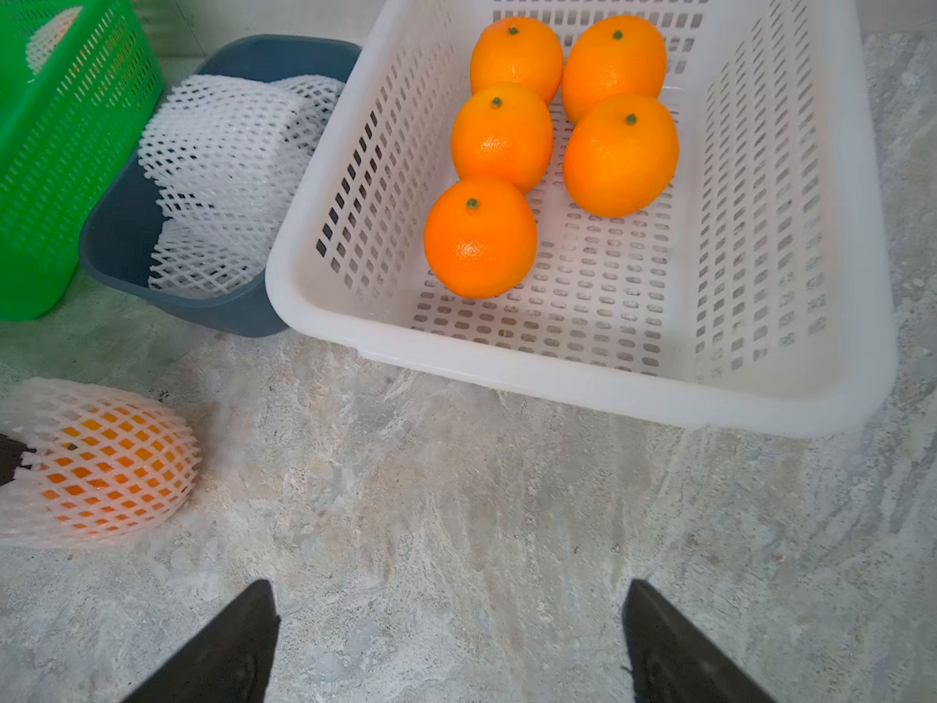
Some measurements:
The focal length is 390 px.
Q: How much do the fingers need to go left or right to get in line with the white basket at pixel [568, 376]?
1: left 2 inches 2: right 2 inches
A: 2: right 2 inches
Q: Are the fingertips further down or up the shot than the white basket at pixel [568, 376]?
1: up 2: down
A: 2: down
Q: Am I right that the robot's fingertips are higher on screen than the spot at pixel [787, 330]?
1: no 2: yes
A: 1: no
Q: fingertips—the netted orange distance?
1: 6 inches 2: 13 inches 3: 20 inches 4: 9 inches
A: 4: 9 inches
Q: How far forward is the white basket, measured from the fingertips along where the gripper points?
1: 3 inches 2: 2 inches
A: 1: 3 inches
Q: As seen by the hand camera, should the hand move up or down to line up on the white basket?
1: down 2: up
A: 2: up
